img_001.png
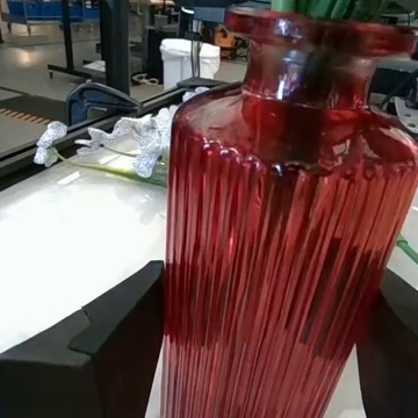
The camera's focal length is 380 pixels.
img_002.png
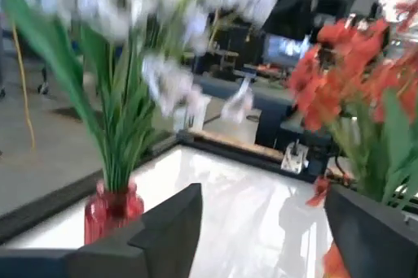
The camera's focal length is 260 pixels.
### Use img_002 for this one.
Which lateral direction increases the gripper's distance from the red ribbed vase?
Right.

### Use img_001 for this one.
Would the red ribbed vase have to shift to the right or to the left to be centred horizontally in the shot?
Left.

